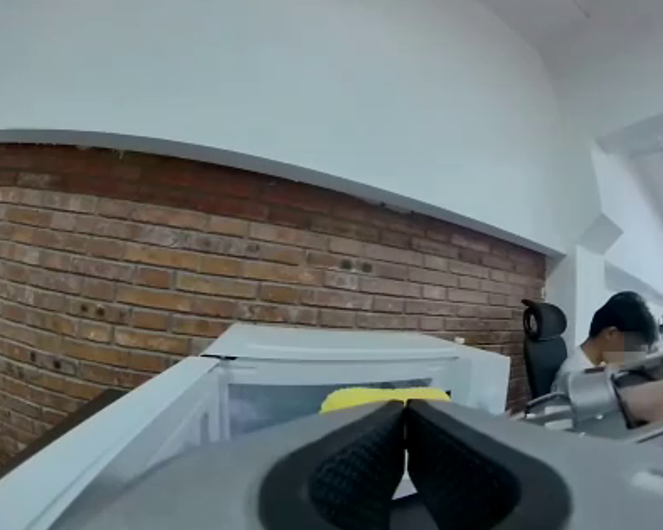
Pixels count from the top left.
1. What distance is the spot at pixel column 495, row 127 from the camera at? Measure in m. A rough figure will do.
0.91
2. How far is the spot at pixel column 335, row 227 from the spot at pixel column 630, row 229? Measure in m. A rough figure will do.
2.42
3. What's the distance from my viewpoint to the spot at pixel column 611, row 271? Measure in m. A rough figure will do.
1.06
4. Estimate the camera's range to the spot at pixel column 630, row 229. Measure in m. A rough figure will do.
1.17
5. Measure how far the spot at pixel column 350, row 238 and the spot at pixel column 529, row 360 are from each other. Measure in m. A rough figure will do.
0.74
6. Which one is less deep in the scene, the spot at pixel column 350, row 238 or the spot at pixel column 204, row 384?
spot at pixel column 204, row 384
